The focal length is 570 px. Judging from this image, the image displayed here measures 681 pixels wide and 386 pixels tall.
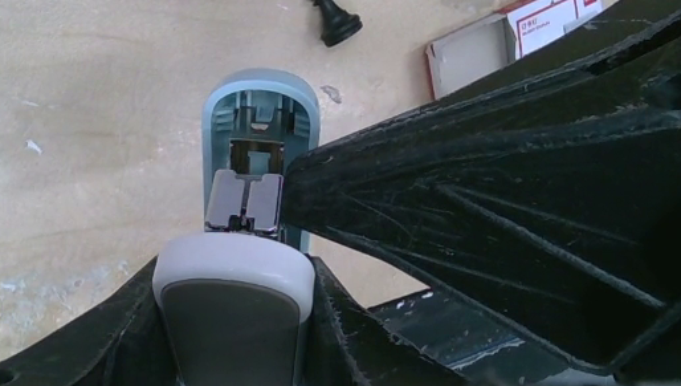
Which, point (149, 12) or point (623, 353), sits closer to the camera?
point (623, 353)

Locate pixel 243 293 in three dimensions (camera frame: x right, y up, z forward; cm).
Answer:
(-1.7, -1.7, 9.6)

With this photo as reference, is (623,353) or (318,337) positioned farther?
(623,353)

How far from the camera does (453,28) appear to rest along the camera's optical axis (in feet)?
1.041

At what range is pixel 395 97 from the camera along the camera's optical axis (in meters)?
0.315

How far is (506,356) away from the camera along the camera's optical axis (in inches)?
17.00

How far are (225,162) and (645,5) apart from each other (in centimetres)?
9.2

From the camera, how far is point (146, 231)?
27.5 centimetres

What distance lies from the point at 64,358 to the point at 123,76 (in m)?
0.192

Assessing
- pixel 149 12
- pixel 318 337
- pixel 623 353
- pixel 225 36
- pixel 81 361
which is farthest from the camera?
pixel 225 36

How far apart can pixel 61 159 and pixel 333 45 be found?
137mm

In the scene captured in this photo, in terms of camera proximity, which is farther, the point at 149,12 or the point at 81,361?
the point at 149,12

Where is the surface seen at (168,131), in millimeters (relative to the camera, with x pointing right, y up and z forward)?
(-82, 29, 262)

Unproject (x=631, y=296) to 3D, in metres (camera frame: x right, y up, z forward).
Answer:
(0.057, -0.020, 0.121)

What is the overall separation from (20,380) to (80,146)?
19.9 cm

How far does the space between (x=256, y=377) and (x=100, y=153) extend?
0.173 metres

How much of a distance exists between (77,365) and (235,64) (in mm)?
210

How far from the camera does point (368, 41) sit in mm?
295

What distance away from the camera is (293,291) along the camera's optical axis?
9.6cm

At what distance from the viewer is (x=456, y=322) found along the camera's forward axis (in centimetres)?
40.0

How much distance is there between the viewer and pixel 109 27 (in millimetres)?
233

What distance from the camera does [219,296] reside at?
0.097m

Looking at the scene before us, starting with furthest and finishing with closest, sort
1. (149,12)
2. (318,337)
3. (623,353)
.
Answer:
(149,12) → (623,353) → (318,337)
